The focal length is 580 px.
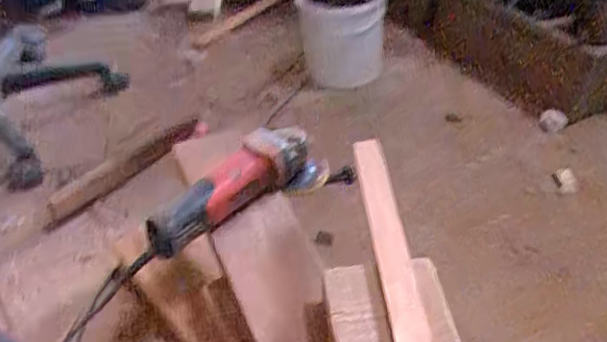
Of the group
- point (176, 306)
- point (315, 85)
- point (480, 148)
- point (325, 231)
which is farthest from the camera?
point (315, 85)

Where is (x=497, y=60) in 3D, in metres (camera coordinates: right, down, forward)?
(0.374, -0.213, 1.110)

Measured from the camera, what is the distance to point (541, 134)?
3.603 feet

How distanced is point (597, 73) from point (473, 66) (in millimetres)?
223

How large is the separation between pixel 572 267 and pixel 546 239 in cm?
5.9

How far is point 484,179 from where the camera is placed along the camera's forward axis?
3.386 ft

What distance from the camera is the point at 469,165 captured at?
1.057 metres

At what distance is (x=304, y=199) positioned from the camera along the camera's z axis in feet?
2.936

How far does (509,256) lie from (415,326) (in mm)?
434

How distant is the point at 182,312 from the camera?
85.3cm

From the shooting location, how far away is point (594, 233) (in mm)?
927

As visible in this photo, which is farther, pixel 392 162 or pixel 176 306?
pixel 392 162

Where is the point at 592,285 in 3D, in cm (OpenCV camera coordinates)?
(43.3, 17.2, 86.7)

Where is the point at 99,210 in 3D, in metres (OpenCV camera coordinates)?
(-0.371, 0.073, 1.051)

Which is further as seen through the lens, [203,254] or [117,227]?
[117,227]

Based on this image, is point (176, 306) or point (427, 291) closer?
point (427, 291)

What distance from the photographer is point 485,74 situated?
1.122 metres

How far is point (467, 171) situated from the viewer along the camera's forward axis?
104.3cm

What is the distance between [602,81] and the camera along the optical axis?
1.072 metres

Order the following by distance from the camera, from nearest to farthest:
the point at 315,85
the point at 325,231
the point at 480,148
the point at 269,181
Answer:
the point at 269,181, the point at 325,231, the point at 480,148, the point at 315,85

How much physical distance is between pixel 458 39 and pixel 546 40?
0.158m

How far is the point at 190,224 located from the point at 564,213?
0.619 metres

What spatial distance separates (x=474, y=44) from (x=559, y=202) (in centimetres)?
33.4
